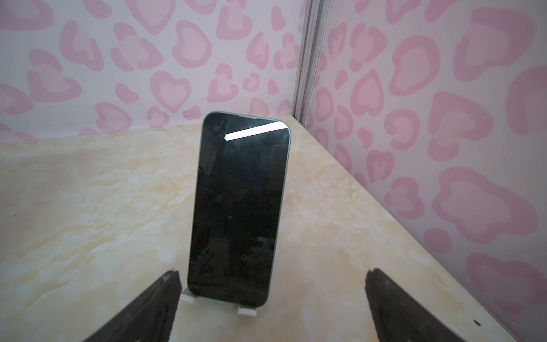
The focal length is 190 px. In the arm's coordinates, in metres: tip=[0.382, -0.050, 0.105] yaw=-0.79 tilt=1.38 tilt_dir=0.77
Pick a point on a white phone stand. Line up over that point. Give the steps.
White phone stand: at (247, 311)
Where the gripper would land: (263, 340)
Error right in the image ≈ -0.014 m
Error up in the image ≈ 0.015 m
Image right, in the arm's axes = (cos(yaw), sin(yaw)) = (cos(-0.79), sin(-0.79)) = (0.704, -0.710)
Image up, in the arm's axes = (-sin(yaw), cos(yaw)) = (0.710, 0.704)
Move = error right · image right + error up · image up = -0.014 · (0.704, -0.710) + 0.015 · (0.710, 0.704) = (0.001, 0.020) m
Target = tip + move = (0.382, -0.050) + (0.001, 0.020) = (0.383, -0.030) m
Length of the move = √(0.001² + 0.020²) = 0.02002 m
Lined up before moving (within 0.02 m)? 0.02002 ≥ 0.02, so no
